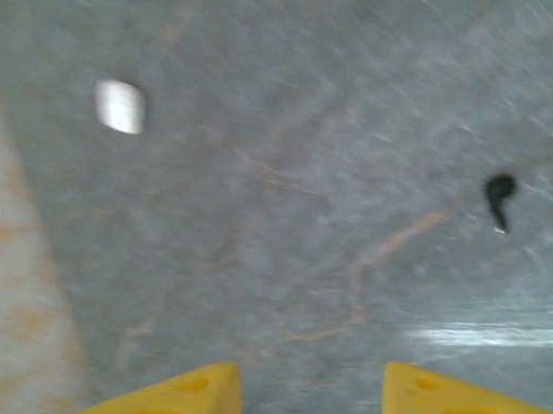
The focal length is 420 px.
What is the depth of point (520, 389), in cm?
25.8
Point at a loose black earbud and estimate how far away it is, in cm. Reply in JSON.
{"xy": [497, 196], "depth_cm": 24.0}
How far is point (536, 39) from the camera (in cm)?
21.1
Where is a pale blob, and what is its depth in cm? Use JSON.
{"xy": [121, 106], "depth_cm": 39.1}
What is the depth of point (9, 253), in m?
0.64
